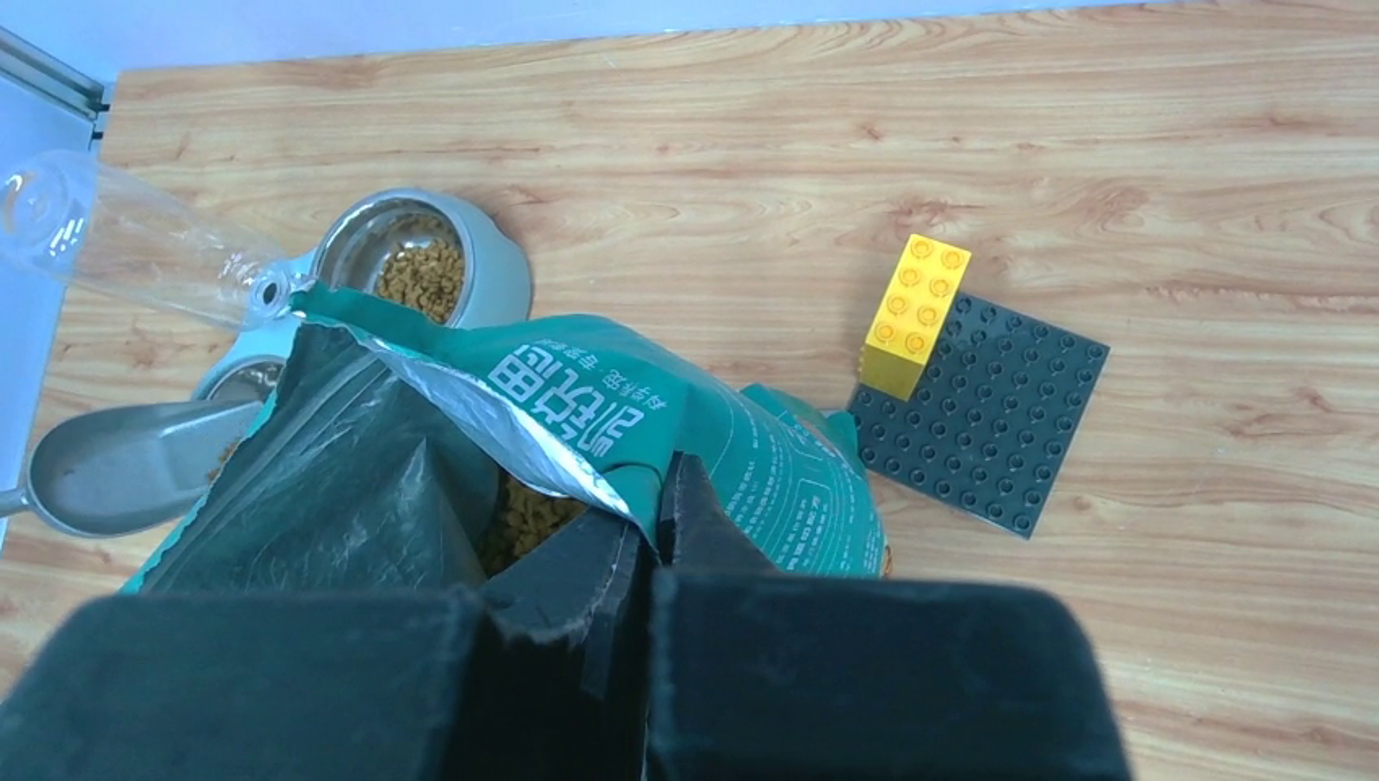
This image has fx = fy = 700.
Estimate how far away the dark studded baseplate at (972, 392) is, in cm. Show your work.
Actual span ≈ 12.7 cm
Opposite edges: (929, 495), (1008, 309)
Span in the image = √((1008 - 929)² + (495 - 309)²) = 202 px
Depth = focal length · actual span / span in the image = 700 · 12.7 / 202 = 44.0 cm
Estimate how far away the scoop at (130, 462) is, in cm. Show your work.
Actual span ≈ 7.7 cm
Opposite edges: (126, 408), (136, 531)
Span in the image = √((136 - 126)² + (531 - 408)²) = 123 px
Depth = focal length · actual span / span in the image = 700 · 7.7 / 123 = 43.8 cm
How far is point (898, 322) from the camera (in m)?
0.353
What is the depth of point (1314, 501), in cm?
39.1
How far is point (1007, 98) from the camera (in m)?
0.471
